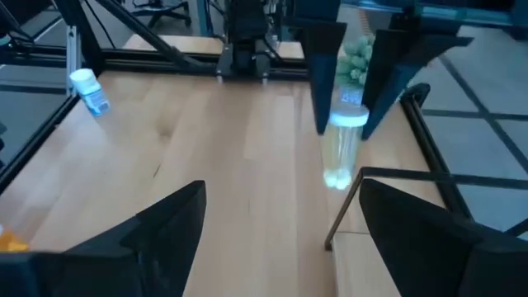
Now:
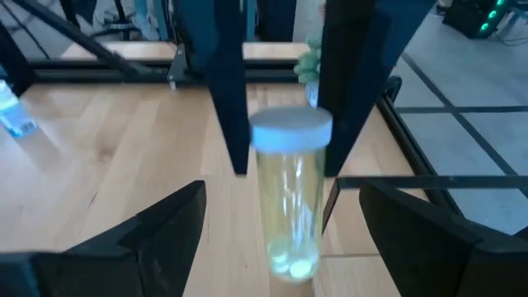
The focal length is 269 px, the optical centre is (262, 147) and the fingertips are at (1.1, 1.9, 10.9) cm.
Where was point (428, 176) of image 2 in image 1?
[442, 173]
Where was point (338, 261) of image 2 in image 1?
[355, 237]
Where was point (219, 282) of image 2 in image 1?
[258, 244]
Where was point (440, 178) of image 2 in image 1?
[452, 175]
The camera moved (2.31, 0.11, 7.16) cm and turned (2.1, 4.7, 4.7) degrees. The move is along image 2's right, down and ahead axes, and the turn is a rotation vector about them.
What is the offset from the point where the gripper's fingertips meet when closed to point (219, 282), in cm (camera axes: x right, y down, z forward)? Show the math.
Match in image 1: (258, 244)
Lens distortion: small
Corrected for the turn = (258, 244) rotated by (-2.1, -4.7, -4.7) degrees = (244, 257)
Parallax in x = 244 - 219 = 25 px
Pixels from centre = 244 - 262 = -18 px
Depth = (focal length * move right - pixels from centre * move ahead) / parallax = (269 * 2.31 - (-18) * 7.16) / 25 = (621.39 - (-128.88)) / 25 = 750.27 / 25 = 30.0 cm
Right of the camera ≈ -4.9 cm
Down from the camera ≈ 15.2 cm
Offset = (right, down, depth) - fingertips = (-4.9, 15.2, 30.0) - (1.1, 1.9, 10.9) = (-6.0, 13.3, 19.1) cm
Is that point where the fingertips would close? no
